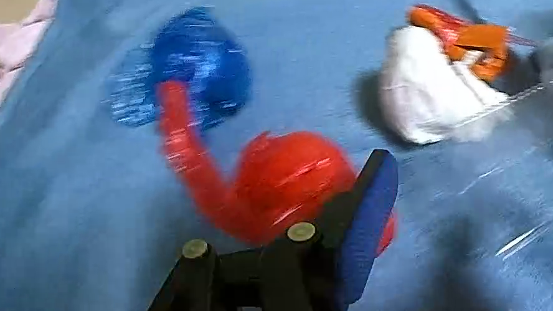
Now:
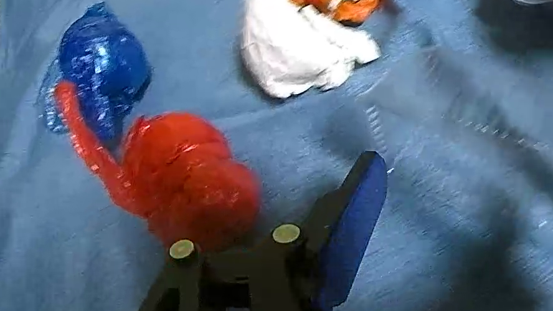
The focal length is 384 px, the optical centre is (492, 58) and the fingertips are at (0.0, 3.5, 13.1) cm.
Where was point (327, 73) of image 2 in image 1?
[466, 127]
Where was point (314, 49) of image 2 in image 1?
[462, 103]
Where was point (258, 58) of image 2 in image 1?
[405, 101]
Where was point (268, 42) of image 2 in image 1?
[420, 87]
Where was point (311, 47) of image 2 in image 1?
[460, 101]
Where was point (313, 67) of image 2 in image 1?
[457, 119]
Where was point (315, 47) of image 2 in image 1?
[463, 101]
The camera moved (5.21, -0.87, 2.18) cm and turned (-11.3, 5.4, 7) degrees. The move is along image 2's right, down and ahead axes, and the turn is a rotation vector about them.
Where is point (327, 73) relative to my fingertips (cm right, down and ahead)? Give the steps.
Same point in image 1: (466, 127)
Lens distortion: too large to triangulate
Depth by eye ≈ 17.5 cm
Right of the camera ≈ -8.1 cm
Down from the camera ≈ 0.8 cm
Offset = (right, down, depth) - fingertips = (-8.1, 0.8, 17.5) - (0.0, 3.5, 13.1) = (-8.1, -2.7, 4.4) cm
Between the fingers? no
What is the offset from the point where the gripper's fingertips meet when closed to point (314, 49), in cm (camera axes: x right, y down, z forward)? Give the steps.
Same point in image 1: (462, 103)
Lens distortion: too large to triangulate
Depth by eye ≈ 16.9 cm
Right of the camera ≈ -8.5 cm
Down from the camera ≈ -0.4 cm
Offset = (right, down, depth) - fingertips = (-8.5, -0.4, 16.9) - (0.0, 3.5, 13.1) = (-8.5, -3.9, 3.8) cm
Between the fingers? no
